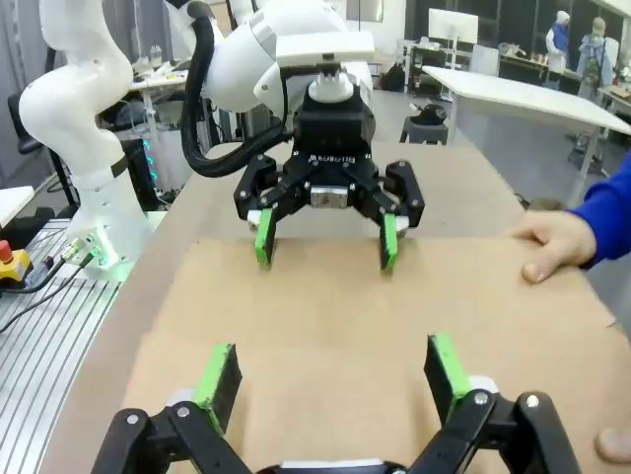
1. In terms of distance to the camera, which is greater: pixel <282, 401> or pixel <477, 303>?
pixel <477, 303>
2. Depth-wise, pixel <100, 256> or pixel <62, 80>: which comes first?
pixel <62, 80>
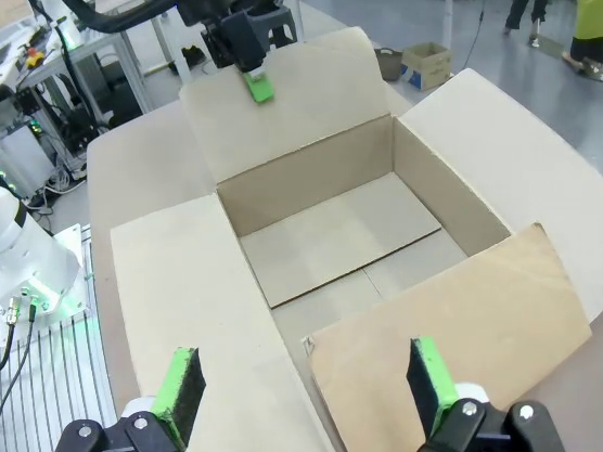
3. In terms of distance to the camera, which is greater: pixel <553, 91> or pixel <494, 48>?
pixel <494, 48>
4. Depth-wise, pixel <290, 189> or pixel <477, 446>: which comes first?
pixel <477, 446>
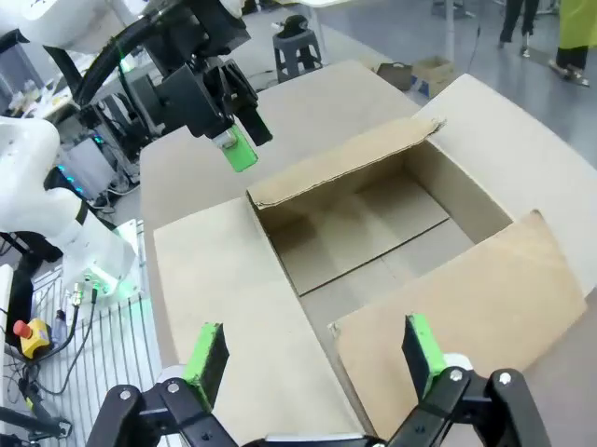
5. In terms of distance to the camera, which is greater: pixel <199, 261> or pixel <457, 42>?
pixel <457, 42>
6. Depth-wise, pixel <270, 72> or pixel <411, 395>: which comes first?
pixel <411, 395>
